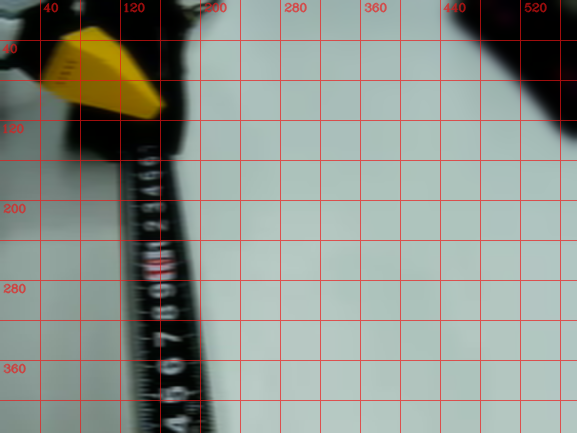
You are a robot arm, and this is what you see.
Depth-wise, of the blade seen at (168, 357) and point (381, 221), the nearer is the blade seen at (168, 357).
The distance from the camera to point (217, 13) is 31.3 cm.
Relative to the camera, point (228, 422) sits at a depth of 12.3 cm.
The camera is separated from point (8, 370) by 11.7 cm.
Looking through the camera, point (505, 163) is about 25.6 cm away.
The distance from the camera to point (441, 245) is 19.3 cm.
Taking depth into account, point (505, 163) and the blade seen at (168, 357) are 25.7 cm apart.
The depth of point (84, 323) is 13.5 cm.
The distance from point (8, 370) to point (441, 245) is 20.7 cm.
